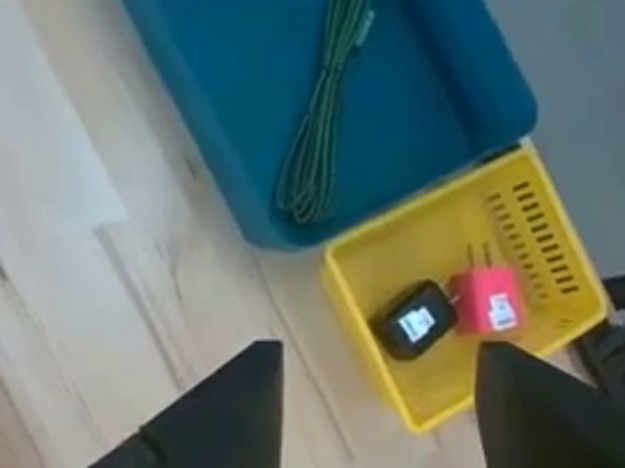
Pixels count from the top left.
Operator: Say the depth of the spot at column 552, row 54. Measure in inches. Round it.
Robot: 63 inches
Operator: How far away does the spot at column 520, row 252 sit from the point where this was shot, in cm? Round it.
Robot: 48 centimetres
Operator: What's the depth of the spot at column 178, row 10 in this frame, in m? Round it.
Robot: 0.45 metres
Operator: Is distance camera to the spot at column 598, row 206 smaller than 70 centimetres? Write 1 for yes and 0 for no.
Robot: 0
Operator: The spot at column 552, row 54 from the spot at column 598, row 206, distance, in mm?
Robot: 342 millimetres
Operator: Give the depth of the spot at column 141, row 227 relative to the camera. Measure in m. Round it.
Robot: 0.42 metres
